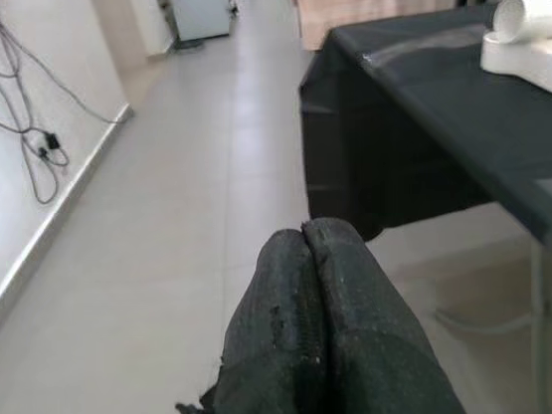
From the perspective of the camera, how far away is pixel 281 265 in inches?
3.07

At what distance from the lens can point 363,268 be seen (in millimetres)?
75

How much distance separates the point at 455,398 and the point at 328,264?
0.096 feet

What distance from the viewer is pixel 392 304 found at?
69 mm

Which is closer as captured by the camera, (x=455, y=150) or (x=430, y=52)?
(x=455, y=150)

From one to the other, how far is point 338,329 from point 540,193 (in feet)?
0.900

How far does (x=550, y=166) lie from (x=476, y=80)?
191mm

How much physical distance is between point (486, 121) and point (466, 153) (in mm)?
50

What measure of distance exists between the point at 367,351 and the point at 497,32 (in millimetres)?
521

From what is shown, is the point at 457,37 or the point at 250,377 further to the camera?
the point at 457,37

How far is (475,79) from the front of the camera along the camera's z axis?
1.493 ft

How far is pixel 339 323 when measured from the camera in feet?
0.214

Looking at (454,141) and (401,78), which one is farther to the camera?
(401,78)

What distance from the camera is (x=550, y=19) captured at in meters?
0.403

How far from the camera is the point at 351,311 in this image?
2.60 inches

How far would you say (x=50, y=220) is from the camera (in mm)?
1470

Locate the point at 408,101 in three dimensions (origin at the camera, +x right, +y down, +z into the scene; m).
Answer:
(0.149, -0.118, 0.450)

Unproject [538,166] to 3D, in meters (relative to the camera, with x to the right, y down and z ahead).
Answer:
(0.199, -0.030, 0.302)

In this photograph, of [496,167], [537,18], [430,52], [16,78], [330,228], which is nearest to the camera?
[330,228]

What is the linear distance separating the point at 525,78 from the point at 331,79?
384 millimetres

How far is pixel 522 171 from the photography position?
0.977ft

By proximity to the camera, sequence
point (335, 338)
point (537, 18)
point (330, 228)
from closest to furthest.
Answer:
point (335, 338) < point (330, 228) < point (537, 18)

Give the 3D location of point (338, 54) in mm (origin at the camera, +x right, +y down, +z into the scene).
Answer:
(114, -276, 726)
